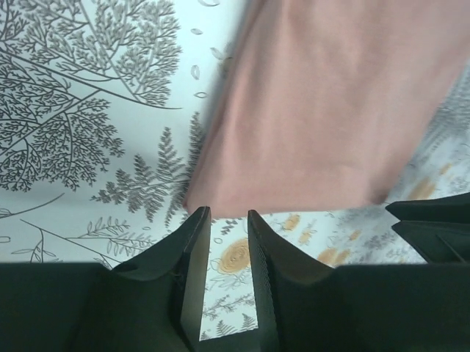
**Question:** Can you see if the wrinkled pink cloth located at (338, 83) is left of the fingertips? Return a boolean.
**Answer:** False

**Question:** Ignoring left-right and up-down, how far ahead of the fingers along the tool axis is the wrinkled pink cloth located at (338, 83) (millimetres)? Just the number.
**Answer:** 88

